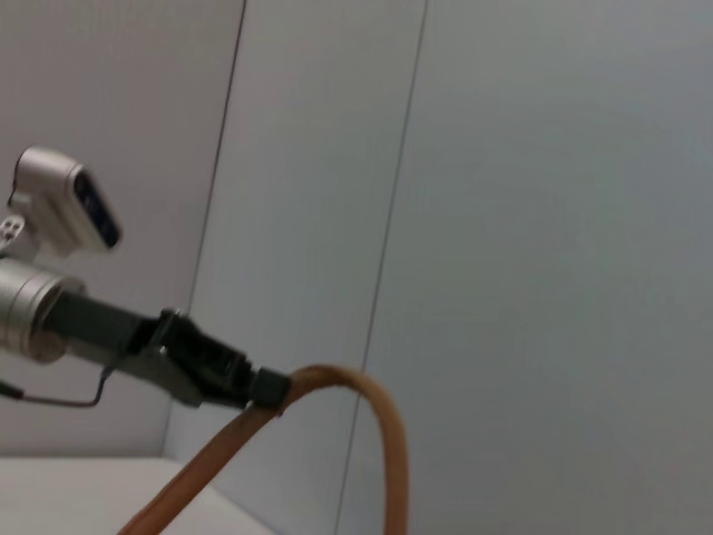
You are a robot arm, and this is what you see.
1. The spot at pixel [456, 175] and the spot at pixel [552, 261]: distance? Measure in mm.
133
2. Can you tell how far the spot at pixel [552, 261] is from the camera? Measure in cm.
52.8
